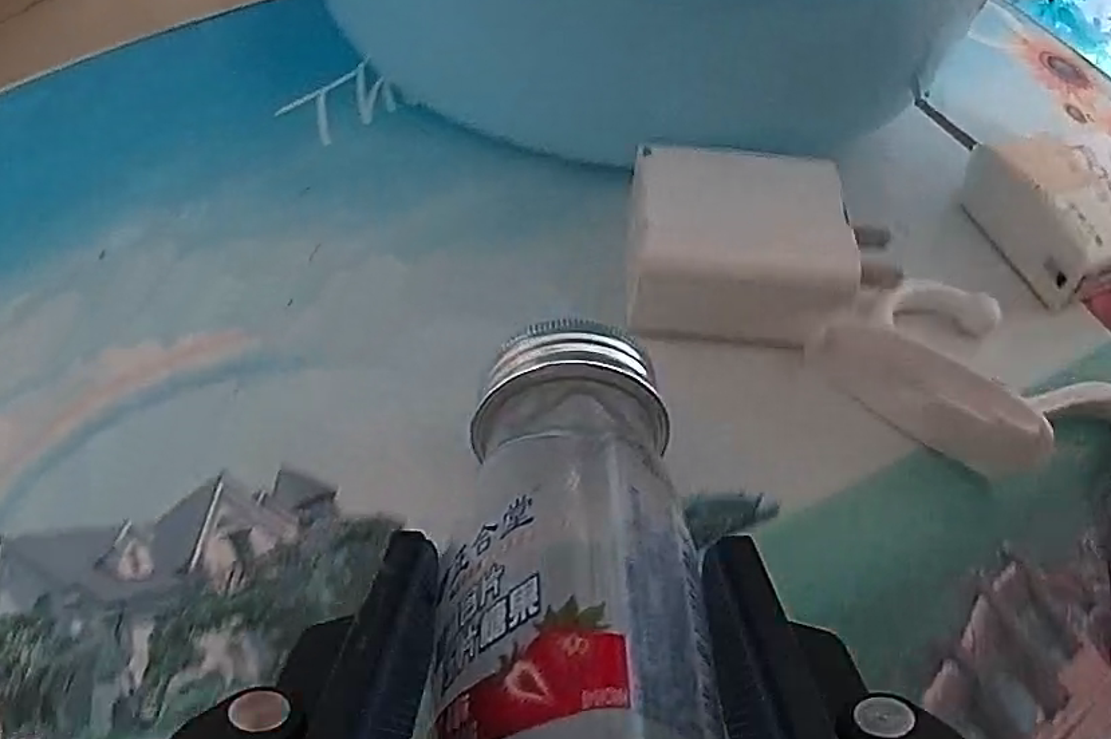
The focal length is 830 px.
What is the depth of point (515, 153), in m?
0.206
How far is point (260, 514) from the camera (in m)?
0.140
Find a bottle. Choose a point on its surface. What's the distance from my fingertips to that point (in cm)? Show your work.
Where the fingertips would meet: at (563, 558), depth ≈ 13.1 cm
Bottle: at (578, 731), depth ≈ 8.1 cm
Ahead = object depth - fingertip depth = 8.1 - 13.1 = -5.0 cm
Right of the fingertips ≈ 0.2 cm
Down from the fingertips ≈ 0.6 cm
Distance = √(ahead² + right² + down²) = √((-5.0)² + 0.2² + 0.6²) = 5.0 cm
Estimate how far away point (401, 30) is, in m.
0.178
